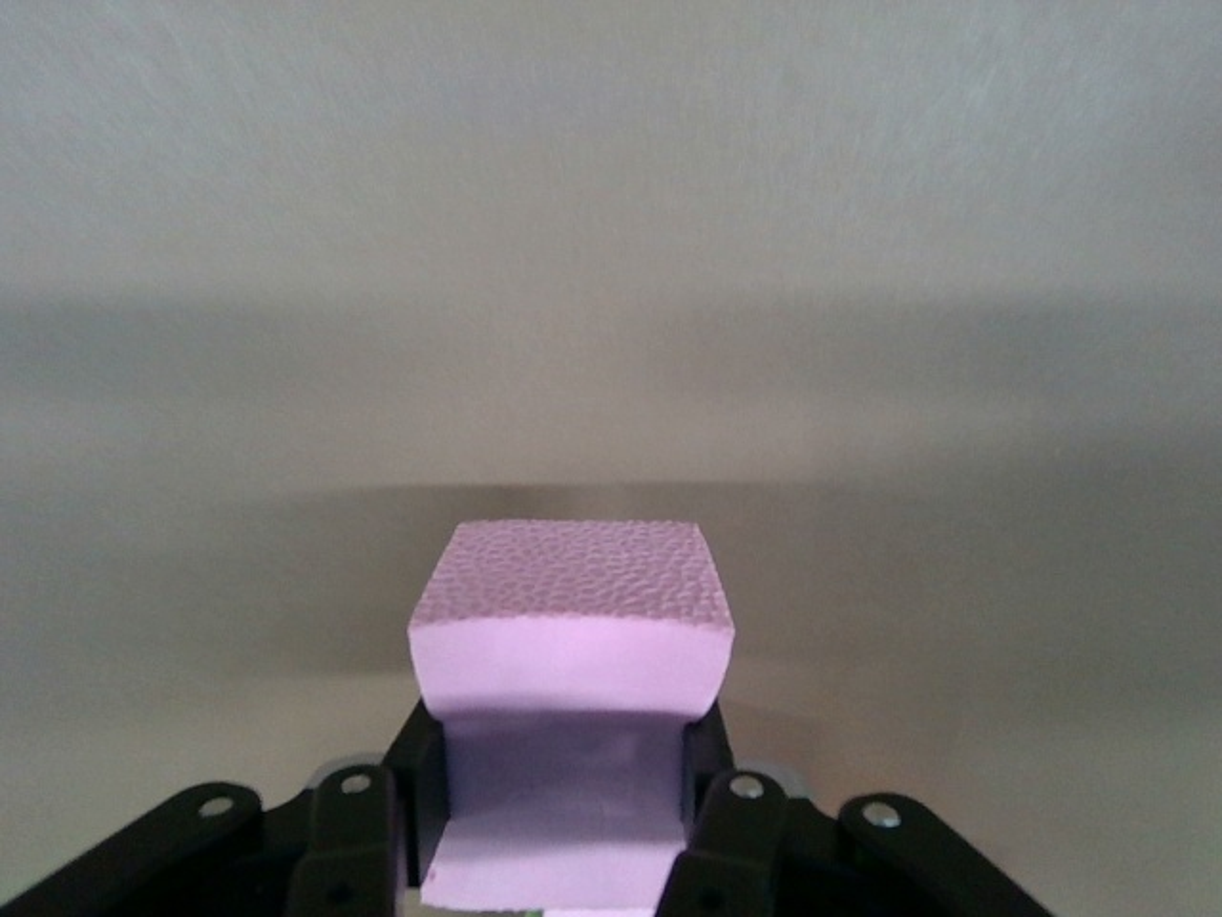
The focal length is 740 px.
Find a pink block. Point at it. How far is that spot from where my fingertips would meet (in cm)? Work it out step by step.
Where the fingertips would meet: pixel (570, 746), depth ~ 16.4 cm
Pink block: pixel (569, 640), depth ~ 13.8 cm
Ahead = object depth - fingertip depth = 13.8 - 16.4 = -2.6 cm
Right of the fingertips ~ 0.2 cm
Down from the fingertips ~ -3.0 cm
Straight-line distance = sqrt(ahead**2 + right**2 + down**2) = sqrt((-2.6)**2 + 0.2**2 + (-3.0)**2) = 4.0 cm
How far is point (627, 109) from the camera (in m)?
0.215
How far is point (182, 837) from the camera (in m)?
0.100
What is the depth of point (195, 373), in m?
0.233
